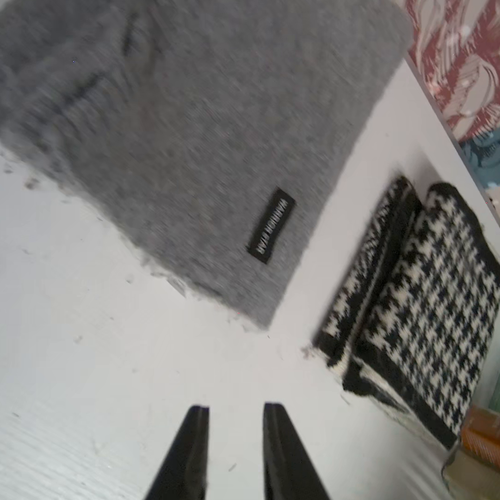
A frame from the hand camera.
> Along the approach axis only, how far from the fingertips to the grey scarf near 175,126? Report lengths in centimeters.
~13 cm.
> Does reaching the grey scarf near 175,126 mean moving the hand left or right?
Left.
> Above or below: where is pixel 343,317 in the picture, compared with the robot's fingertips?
Above.
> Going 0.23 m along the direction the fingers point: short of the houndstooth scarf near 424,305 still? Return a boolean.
False
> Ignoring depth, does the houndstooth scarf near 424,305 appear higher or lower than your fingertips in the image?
Higher.
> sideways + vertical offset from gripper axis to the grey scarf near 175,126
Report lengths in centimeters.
Left 4 cm / up 6 cm.
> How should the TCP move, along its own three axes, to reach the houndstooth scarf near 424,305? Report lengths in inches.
Right 7 in / down 4 in / forward 7 in.
